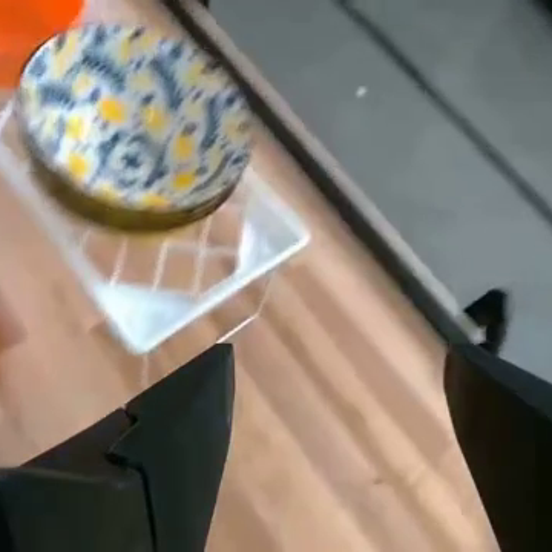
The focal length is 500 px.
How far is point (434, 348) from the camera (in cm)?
50.7
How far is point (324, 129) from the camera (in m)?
1.738
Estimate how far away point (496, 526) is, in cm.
8.5
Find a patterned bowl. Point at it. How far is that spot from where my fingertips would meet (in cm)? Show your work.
Where the fingertips would meet: at (348, 362), depth ≈ 10.9 cm
Patterned bowl: at (131, 108), depth ≈ 30.0 cm
Ahead = object depth - fingertip depth = 30.0 - 10.9 = 19.1 cm
Right of the fingertips ≈ -11.3 cm
Down from the fingertips ≈ -12.1 cm
Straight-line distance = √(ahead² + right² + down²) = √(19.1² + (-11.3)² + (-12.1)²) = 25.3 cm
